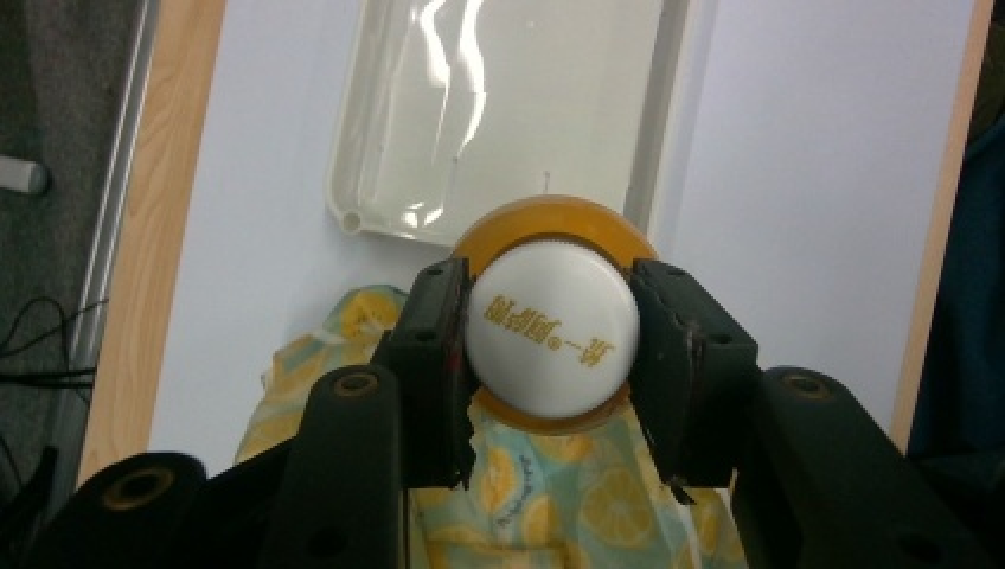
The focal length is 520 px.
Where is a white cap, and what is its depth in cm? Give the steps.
Position in the image: (553, 314)
Edge pixels: (552, 243), (552, 418)
Size in the image = 418 - 243 = 175 px
Real size: about 3.1 cm
Depth = focal length * real size / size in the image = 520 * 3.1 / 175 = 9.2 cm
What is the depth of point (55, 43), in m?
1.21
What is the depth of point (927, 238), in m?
0.31
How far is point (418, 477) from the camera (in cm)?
8.0
